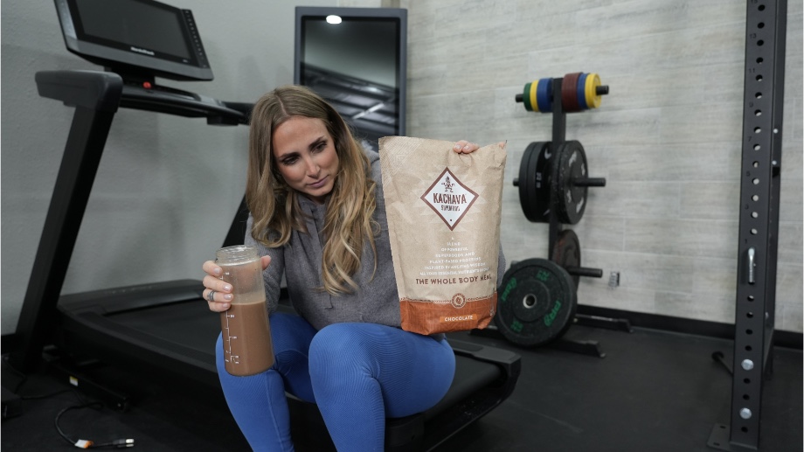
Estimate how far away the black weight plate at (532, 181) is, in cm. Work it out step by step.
Endpoints: (533, 142), (530, 221)
Physical span ≈ 38.4 cm
Span in pixels = √((533 - 530)² + (221 - 142)²) = 79 px
Focal length ≈ 550 px
Distance = focal length · physical span / span in pixels = 550 · 38.4 / 79 = 267.3 cm
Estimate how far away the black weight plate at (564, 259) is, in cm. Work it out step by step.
Endpoints: (576, 233), (576, 289)
Physical span ≈ 28.7 cm
Span in pixels = 289 - 233 = 56 px
Distance = focal length · physical span / span in pixels = 550 · 28.7 / 56 = 281.9 cm
